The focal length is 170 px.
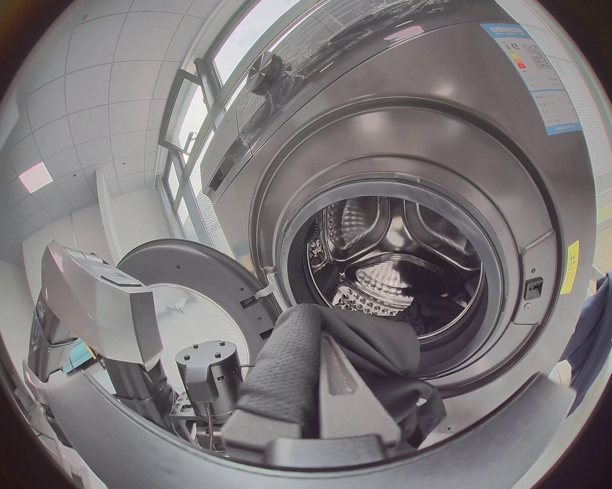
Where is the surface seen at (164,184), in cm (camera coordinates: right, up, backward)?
(-325.9, 135.8, -292.6)

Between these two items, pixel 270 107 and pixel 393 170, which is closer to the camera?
pixel 393 170

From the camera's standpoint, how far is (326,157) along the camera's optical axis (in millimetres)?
168

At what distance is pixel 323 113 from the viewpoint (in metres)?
0.141

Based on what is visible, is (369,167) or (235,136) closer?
(369,167)

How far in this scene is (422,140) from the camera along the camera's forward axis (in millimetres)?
108

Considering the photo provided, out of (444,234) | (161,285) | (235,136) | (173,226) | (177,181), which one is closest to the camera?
(235,136)

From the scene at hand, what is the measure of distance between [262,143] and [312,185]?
9.4cm

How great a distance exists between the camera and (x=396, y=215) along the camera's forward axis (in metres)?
0.391

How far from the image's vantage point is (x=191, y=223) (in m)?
2.380

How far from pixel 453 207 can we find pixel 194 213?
2.858m

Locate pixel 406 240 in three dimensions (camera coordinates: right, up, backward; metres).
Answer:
(0.265, 0.010, -0.399)

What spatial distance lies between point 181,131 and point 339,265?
3053mm

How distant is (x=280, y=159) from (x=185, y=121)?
285.1 centimetres

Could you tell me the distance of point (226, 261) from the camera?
0.292 m

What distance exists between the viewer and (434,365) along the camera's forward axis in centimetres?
16.8

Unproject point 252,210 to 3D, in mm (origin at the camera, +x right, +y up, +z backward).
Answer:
(-92, 57, -269)

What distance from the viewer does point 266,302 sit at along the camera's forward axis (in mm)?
308

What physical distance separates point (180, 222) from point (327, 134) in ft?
12.889

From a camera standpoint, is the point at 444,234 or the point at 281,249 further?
the point at 444,234

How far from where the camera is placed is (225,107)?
1.232m

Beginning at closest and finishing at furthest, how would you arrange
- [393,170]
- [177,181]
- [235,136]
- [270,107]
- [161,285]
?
1. [393,170]
2. [270,107]
3. [235,136]
4. [161,285]
5. [177,181]

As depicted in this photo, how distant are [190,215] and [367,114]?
9.404ft
